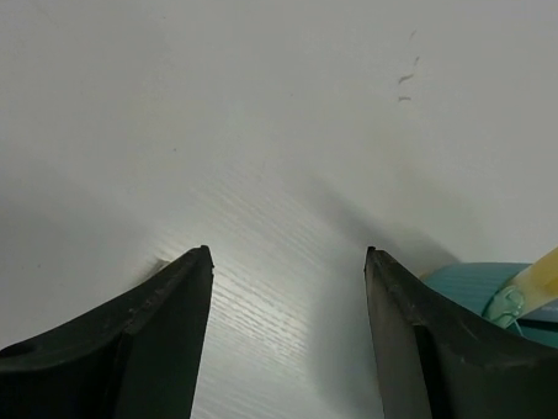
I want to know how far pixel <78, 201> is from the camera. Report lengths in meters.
0.280
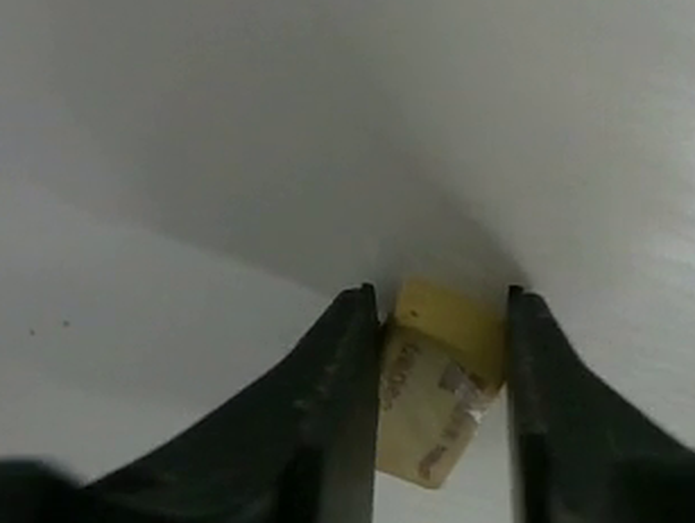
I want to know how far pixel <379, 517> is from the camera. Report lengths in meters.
0.184
